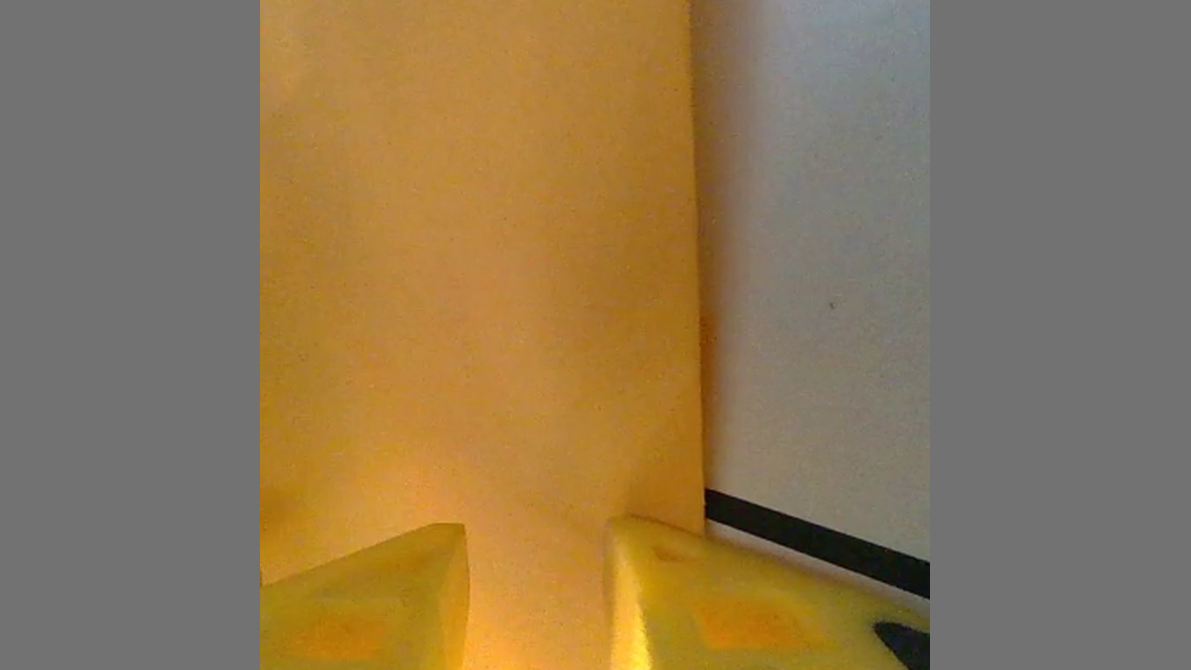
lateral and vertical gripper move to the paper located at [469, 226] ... 1 cm to the left; 4 cm up
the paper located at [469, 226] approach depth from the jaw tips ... 3 cm
